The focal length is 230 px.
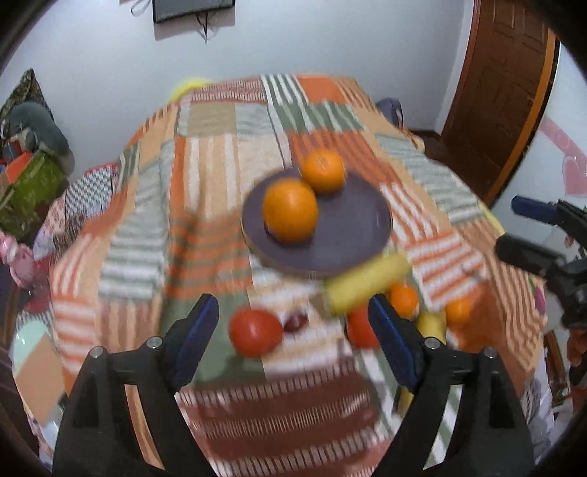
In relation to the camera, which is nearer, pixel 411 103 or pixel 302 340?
pixel 302 340

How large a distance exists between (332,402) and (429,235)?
0.794 ft

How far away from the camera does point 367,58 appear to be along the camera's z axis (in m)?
1.079

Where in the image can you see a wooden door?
(506, 92)

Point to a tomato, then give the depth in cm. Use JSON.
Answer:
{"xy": [256, 338], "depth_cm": 16.6}

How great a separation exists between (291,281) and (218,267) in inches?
3.42

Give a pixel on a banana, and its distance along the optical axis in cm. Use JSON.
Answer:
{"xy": [367, 284], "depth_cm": 19.9}

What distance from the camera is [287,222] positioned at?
0.764 ft

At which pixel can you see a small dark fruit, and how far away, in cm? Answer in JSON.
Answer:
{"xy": [295, 320], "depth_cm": 20.0}

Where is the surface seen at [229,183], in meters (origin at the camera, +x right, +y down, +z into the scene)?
(-0.103, -0.085, 0.340)

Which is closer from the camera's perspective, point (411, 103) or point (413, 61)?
point (413, 61)

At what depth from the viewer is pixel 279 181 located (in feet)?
1.041

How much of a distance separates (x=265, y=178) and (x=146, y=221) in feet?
0.643

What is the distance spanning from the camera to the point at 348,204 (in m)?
0.306

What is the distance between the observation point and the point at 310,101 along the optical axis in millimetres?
479

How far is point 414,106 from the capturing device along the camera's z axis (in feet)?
4.910

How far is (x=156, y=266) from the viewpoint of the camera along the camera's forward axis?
0.242m

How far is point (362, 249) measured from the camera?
0.838 feet

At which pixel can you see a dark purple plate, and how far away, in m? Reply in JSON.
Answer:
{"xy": [352, 228], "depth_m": 0.281}

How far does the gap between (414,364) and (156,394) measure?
8.4 centimetres

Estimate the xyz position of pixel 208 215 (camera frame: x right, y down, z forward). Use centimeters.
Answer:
(-12.2, -3.0, 30.1)
